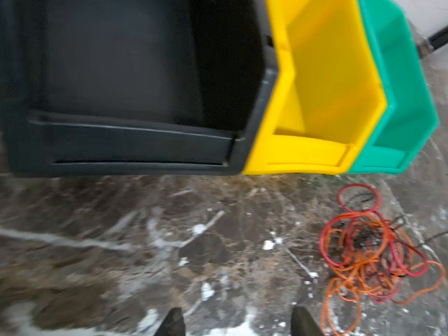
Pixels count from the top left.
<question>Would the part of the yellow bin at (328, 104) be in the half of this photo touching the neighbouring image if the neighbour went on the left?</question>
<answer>no</answer>
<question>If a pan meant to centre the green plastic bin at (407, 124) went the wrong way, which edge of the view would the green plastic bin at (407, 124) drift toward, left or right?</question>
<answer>right</answer>
